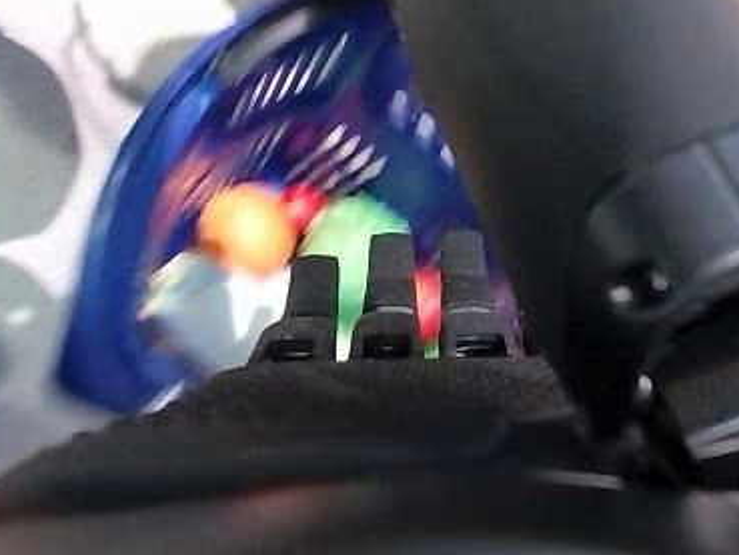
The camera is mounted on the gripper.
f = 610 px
How far from the camera would you say the spot at 613,13 is?
Approximately 5.5 cm.
how far away is the spot at 305,113 from the camera in this shot
The camera is 44.2 cm from the spot at 305,113.
Depth order question: does the spot at 561,39 come after the spot at 417,121 going away from the camera?
No
